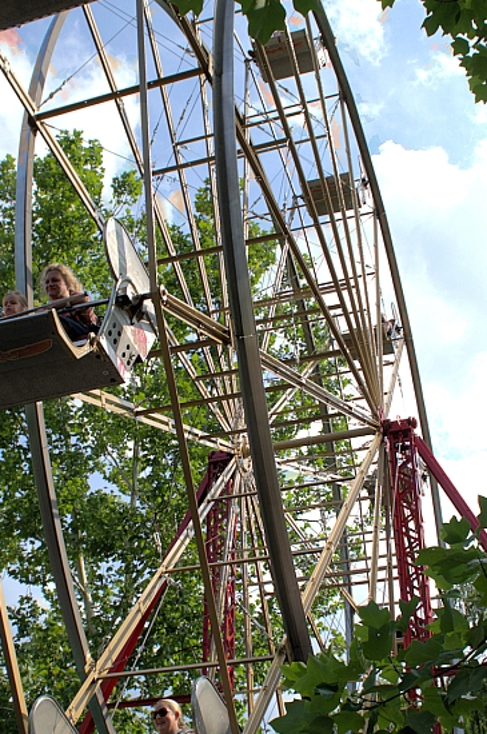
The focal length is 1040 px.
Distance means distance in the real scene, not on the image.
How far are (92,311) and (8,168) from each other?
15061 millimetres

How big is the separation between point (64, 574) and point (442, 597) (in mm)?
6119

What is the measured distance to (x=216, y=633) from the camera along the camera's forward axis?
7437mm

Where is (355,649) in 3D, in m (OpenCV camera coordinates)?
(0.37, 0.93, 3.37)

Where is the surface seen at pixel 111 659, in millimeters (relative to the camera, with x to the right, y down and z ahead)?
(-1243, 2755, 9607)

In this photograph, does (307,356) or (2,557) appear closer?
(307,356)

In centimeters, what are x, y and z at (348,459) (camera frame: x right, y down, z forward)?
(180, 159, 1776)

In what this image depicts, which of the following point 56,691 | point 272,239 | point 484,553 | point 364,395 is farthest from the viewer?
point 56,691

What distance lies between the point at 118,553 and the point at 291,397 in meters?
4.92

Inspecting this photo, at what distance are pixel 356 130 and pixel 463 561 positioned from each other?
32.8ft

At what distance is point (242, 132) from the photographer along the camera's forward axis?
10.1 meters

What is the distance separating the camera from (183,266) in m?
20.6

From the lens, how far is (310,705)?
326 centimetres

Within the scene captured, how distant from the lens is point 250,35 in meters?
4.13

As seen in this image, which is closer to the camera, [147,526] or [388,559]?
[388,559]

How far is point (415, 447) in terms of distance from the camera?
12.9 m

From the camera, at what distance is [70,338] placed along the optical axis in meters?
7.73

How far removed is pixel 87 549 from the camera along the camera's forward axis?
18.0 m

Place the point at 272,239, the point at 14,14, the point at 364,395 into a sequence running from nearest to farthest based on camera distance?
1. the point at 14,14
2. the point at 272,239
3. the point at 364,395

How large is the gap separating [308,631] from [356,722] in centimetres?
518

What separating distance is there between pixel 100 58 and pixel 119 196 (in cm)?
1224

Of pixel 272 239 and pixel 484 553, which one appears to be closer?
pixel 484 553

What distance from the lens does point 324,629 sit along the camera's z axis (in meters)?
20.9
